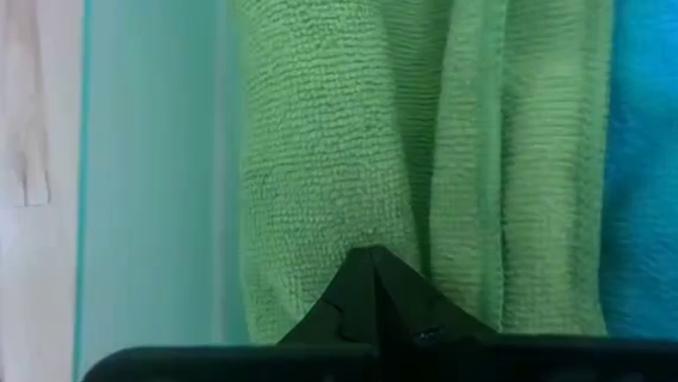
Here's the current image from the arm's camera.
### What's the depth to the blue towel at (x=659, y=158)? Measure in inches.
Approximately 4.7 in.

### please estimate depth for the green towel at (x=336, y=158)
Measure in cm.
About 10.7 cm from the camera.

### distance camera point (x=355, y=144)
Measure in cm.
That's 10.7 cm.

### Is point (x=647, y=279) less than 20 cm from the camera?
yes

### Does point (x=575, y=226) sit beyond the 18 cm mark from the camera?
no

